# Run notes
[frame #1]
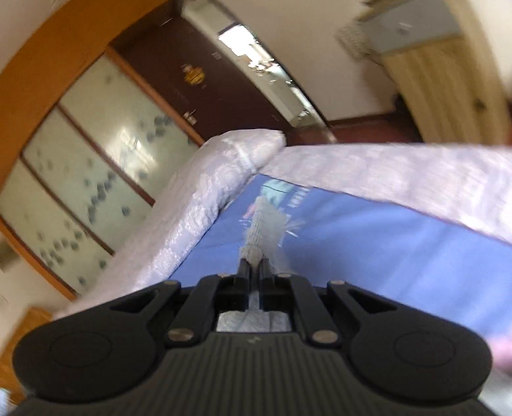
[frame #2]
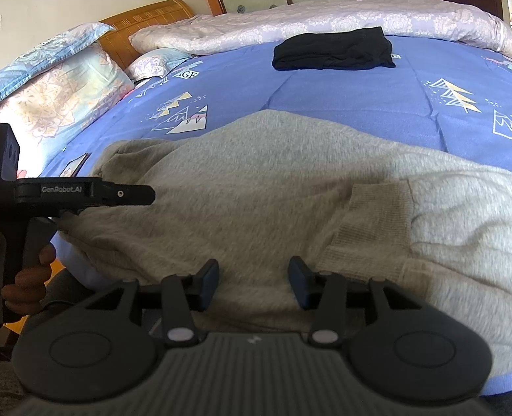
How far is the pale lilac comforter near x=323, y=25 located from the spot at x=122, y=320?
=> About 91.6cm
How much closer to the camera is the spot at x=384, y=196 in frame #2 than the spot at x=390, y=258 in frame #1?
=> 13.4cm
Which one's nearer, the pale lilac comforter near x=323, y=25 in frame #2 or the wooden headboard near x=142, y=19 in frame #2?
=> The pale lilac comforter
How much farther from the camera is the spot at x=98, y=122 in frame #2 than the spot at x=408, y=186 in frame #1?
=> 34.7cm
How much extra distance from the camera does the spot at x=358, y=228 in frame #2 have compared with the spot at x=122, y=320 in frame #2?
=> About 8.0cm
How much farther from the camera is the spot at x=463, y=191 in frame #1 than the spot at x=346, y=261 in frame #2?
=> 11.9cm
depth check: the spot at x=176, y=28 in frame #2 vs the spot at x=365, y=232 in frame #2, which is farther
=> The spot at x=176, y=28 in frame #2
